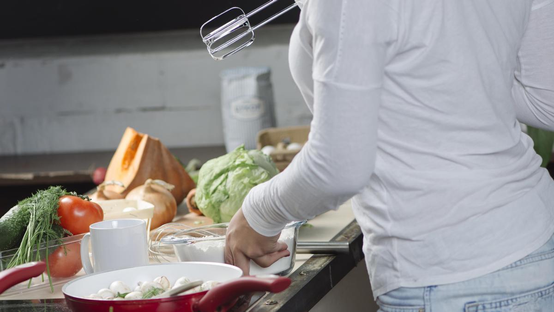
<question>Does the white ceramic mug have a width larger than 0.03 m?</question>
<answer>Yes</answer>
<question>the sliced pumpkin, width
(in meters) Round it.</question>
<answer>0.2 m</answer>
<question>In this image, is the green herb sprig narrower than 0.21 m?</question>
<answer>Yes</answer>
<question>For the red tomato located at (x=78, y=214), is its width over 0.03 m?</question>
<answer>Yes</answer>
